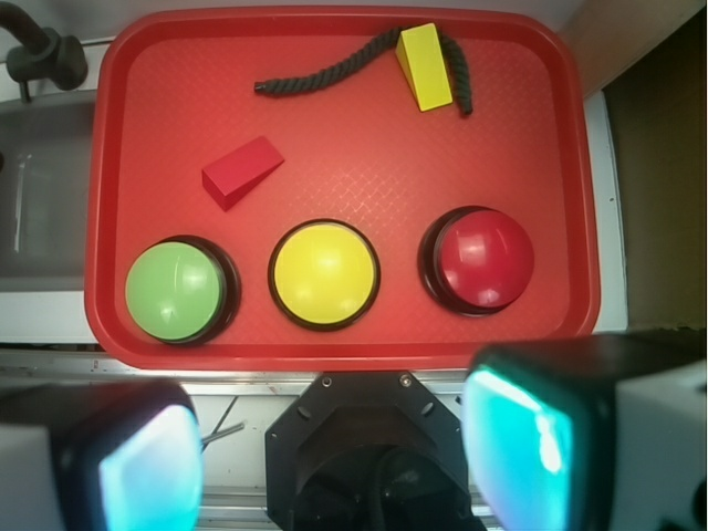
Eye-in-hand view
The camera is separated from the spot at pixel (306, 225) by 0.28 m.
Of the spot at pixel (179, 37) and the spot at pixel (372, 278), the more distant from the viewpoint is the spot at pixel (179, 37).
As the crow flies, the spot at pixel (110, 177) to the spot at pixel (372, 278) is 0.23 m.
